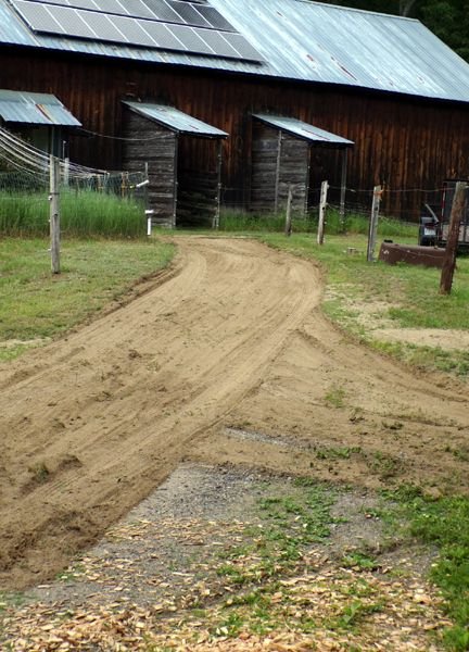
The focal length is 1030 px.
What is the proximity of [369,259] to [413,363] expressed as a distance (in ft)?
26.5

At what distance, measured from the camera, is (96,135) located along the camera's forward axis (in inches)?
1029

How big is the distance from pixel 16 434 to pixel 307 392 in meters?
2.77

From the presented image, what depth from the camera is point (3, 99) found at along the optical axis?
78.6 ft

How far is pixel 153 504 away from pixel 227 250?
13264 millimetres

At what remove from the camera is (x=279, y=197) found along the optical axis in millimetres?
28609

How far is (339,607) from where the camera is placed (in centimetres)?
527

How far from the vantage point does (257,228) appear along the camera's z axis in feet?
88.3

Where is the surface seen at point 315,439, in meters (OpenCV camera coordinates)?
(0.62, 0.87, 7.96)

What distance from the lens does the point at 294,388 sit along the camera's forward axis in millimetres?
9461

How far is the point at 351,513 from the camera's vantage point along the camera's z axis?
657 centimetres

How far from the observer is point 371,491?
6.95 m

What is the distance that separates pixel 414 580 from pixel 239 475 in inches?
71.1

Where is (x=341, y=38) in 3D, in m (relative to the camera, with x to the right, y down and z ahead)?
(3.60, -9.66, 34.78)

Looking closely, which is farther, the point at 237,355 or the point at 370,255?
the point at 370,255

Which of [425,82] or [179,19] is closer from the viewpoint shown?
[179,19]

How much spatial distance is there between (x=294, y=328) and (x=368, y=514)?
18.6ft

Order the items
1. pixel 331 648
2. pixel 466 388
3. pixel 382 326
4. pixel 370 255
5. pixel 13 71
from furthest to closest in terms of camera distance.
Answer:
pixel 13 71
pixel 370 255
pixel 382 326
pixel 466 388
pixel 331 648

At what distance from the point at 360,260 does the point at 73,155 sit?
32.4ft

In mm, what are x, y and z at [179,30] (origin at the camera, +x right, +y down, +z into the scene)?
(-1510, -8117, 28469)

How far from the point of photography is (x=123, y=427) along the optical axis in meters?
8.10

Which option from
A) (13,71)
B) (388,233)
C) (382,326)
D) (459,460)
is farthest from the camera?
(388,233)

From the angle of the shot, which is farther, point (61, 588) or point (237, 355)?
point (237, 355)
